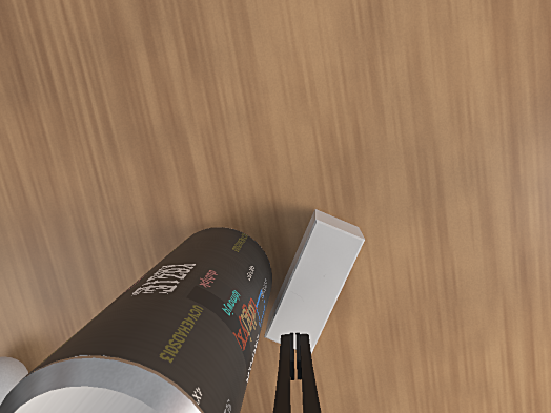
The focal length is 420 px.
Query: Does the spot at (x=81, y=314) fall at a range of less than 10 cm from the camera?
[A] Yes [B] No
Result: B
